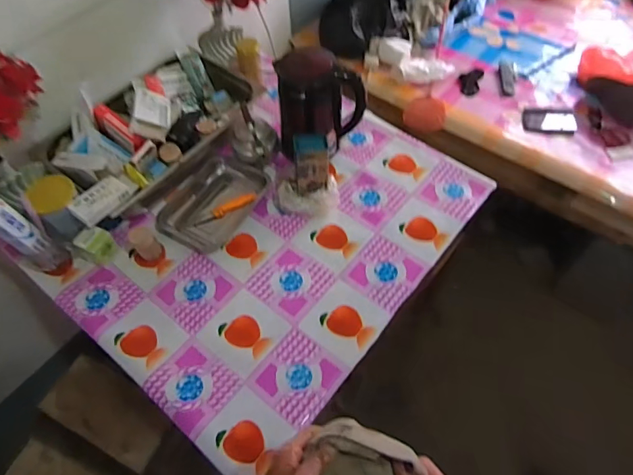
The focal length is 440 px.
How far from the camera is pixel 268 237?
1.035m

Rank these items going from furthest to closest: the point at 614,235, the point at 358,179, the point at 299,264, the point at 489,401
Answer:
the point at 489,401 > the point at 614,235 > the point at 358,179 > the point at 299,264

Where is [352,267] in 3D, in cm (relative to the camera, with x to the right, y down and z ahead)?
(8.0, 6.7, 98.8)

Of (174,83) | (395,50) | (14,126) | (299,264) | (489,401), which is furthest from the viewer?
(489,401)

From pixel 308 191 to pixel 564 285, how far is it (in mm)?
1200

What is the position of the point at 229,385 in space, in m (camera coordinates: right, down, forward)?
(-0.167, 0.285, 0.852)

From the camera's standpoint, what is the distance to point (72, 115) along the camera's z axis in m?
1.096

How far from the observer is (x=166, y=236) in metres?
1.044

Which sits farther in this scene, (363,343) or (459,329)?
(459,329)

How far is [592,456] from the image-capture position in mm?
1686

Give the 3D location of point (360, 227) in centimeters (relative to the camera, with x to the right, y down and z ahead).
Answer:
(10.5, -2.3, 104.6)

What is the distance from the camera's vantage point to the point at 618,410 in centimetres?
168.3

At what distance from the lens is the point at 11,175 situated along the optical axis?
3.095 feet

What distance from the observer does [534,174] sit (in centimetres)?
140.6

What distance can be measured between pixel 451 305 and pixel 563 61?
105.6 cm

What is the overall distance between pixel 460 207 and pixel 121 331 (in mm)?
813

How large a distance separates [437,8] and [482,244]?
954 mm

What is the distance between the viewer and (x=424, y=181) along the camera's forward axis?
1121 mm

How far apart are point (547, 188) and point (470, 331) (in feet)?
2.187

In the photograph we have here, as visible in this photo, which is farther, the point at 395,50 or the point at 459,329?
the point at 459,329

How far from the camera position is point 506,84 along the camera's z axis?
156.7 centimetres

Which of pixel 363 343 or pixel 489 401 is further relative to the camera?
pixel 489 401

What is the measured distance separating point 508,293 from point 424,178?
0.892 meters
